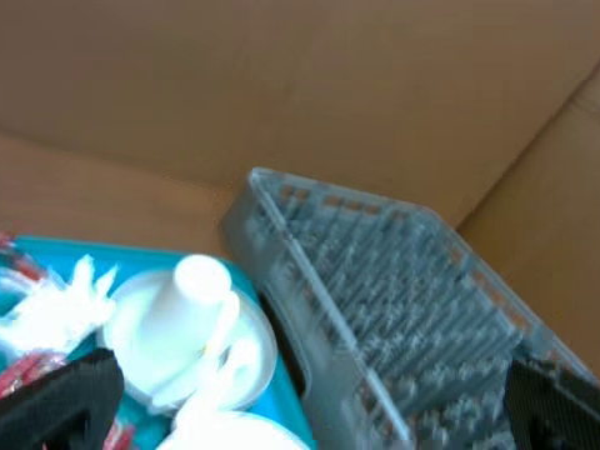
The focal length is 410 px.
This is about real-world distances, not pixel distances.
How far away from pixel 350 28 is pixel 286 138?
0.685 feet

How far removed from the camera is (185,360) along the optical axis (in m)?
0.41

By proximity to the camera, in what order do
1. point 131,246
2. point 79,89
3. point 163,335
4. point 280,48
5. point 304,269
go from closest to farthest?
point 163,335
point 304,269
point 131,246
point 79,89
point 280,48

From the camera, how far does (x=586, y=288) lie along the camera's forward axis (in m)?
0.84

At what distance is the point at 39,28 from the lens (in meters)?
0.50

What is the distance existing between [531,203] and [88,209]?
36.67 inches

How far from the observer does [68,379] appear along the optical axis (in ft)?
0.25

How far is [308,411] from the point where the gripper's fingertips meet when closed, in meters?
0.38

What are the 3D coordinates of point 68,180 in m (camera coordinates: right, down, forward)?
(-0.313, -0.060, 0.556)

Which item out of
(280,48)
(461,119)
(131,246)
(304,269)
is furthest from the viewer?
(461,119)

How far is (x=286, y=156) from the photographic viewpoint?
2.485 ft

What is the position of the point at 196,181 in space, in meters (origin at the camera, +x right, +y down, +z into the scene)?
(-0.181, -0.076, 0.721)

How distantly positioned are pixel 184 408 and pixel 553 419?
1.086ft

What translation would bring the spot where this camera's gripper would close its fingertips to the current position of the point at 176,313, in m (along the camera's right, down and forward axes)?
(-0.119, 0.050, 0.295)

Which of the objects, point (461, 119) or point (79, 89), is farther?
point (461, 119)

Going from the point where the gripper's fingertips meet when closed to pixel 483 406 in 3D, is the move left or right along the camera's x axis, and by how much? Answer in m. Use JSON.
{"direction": "right", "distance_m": 0.259}

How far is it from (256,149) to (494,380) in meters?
0.55

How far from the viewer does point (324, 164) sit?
2.626 feet

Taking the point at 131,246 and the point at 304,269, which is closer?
the point at 304,269

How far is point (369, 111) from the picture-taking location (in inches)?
29.88

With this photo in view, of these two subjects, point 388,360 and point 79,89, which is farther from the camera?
point 79,89

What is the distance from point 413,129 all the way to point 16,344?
734 mm

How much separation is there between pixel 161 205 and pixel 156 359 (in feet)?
0.91

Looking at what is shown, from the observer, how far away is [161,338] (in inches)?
15.82

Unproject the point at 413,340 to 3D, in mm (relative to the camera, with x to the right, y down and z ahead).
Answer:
(159, 162, 563)

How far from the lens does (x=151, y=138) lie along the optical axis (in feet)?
2.11

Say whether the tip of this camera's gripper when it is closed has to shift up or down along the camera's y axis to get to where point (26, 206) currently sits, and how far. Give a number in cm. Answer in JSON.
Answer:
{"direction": "up", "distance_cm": 5.5}
